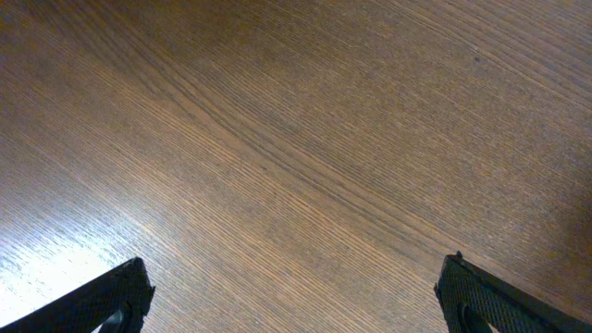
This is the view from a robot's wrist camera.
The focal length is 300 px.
How much is the distance from the spot at 127,132 to the spot at 439,236 (millimeters)? Roughly is fine. Number only. 276
Along the viewing direction, how far away is the spot at 265,16 (millimeters)? Roughly is fine. Number only. 268
Need the closer of the spot at 439,236 and the spot at 127,132 to the camera. spot at 439,236
From this vantage point, how far off is the spot at 182,142 (millimeters)? Roughly is fine. Number only. 260
What distance separates the spot at 163,258 from the camera (millimeters)? Roughly is fine. Number only. 249
What depth would a depth sensor at the camera report for the spot at 82,267 (millimeters)? Roughly is fine. Number only. 255
